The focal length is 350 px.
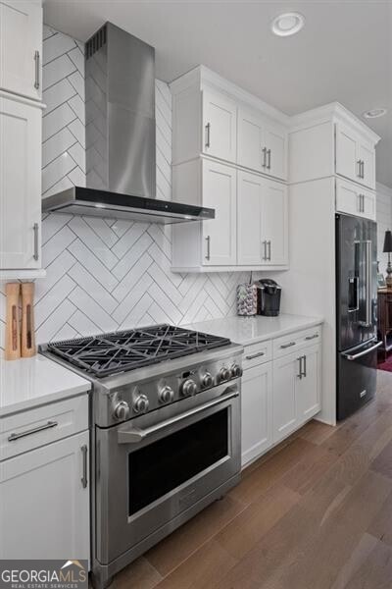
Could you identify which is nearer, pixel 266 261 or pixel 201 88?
pixel 201 88

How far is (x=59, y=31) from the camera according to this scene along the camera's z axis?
197 centimetres

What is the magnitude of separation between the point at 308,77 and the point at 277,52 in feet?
1.31

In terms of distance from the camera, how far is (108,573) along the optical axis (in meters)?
1.44

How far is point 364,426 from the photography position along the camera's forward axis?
2986 millimetres

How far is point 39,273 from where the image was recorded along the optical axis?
1.64 metres

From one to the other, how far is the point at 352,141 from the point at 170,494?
3138 millimetres

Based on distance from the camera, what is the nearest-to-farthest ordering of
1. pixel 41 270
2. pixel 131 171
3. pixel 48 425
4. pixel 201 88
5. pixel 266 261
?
pixel 48 425
pixel 41 270
pixel 131 171
pixel 201 88
pixel 266 261

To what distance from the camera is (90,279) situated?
213 cm

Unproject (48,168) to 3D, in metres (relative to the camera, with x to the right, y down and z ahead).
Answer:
(-0.83, -0.71, 1.94)

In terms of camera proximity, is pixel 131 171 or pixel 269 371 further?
pixel 269 371

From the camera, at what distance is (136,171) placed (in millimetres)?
2006

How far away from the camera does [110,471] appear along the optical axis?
1421mm

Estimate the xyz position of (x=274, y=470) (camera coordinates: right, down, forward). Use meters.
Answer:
(0.54, 1.20, 2.37)

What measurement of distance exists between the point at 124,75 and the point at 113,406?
1.79 m

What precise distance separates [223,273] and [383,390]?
232 centimetres

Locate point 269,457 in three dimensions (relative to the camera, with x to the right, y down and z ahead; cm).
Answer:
(53, 118, 252)

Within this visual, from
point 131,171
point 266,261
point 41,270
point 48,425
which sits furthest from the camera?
point 266,261

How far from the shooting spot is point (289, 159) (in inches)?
124

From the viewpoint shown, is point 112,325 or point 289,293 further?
point 289,293

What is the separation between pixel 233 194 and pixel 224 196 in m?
0.11

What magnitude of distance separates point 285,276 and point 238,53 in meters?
1.80

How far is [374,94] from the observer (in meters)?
2.71
